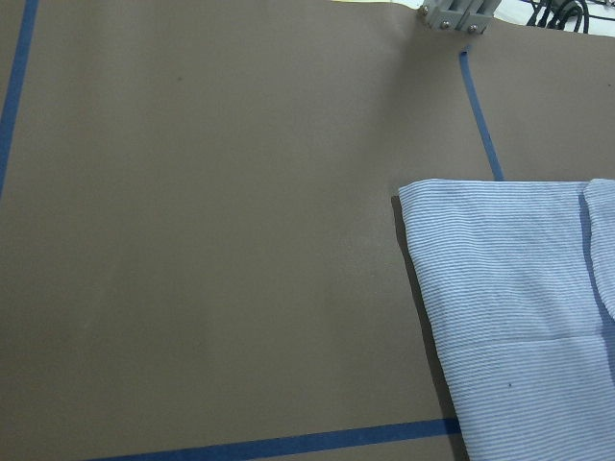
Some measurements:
estimated depth of pixel (464, 418) (mm): 289
closer one (pixel (40, 422), pixel (561, 279)): pixel (40, 422)
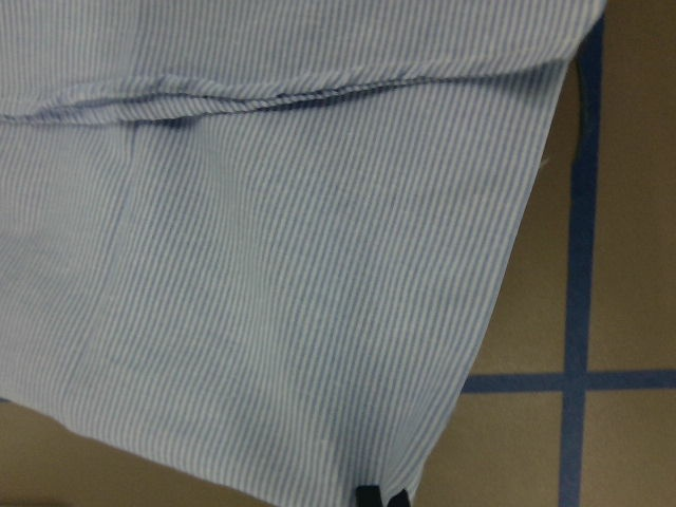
estimated depth of pixel (494, 379) (mm): 224
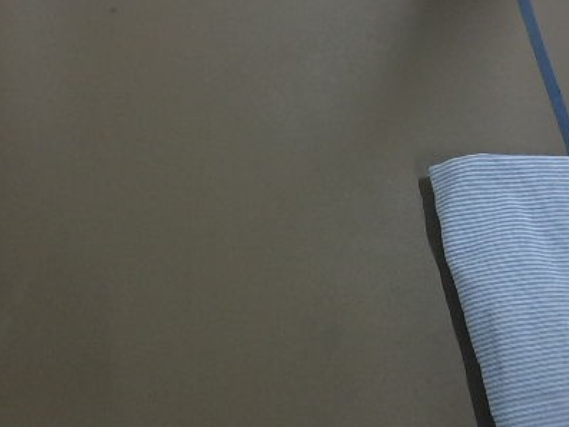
estimated depth of pixel (145, 207) (mm): 326
